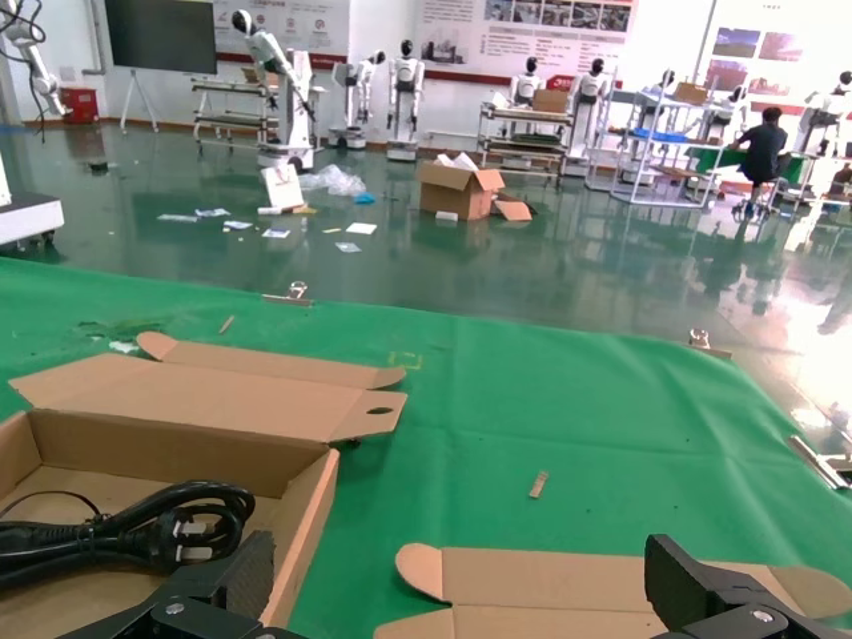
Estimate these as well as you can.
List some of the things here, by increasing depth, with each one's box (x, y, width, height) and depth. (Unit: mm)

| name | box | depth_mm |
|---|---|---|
| black power cable | [0, 481, 256, 110] | 332 |
| open cardboard box | [374, 543, 478, 96] | 342 |
| open cardboard box | [0, 333, 406, 306] | 397 |
| white humanoid robot | [0, 0, 69, 245] | 2564 |
| open cardboard box | [417, 153, 114, 68] | 4050 |
| white humanoid robot | [793, 71, 59, 86] | 4652 |
| white plastic bag | [300, 165, 66, 32] | 4689 |
| white humanoid robot | [682, 85, 67, 57] | 4923 |
| white humanoid robot | [232, 9, 84, 161] | 5044 |
| white humanoid robot | [568, 59, 40, 99] | 5135 |
| white humanoid robot | [510, 57, 34, 49] | 5315 |
| white humanoid robot | [387, 40, 38, 121] | 5349 |
| black television screen | [105, 0, 112, 75] | 5410 |
| white humanoid robot | [330, 51, 56, 99] | 5552 |
| red box | [60, 88, 39, 36] | 5589 |

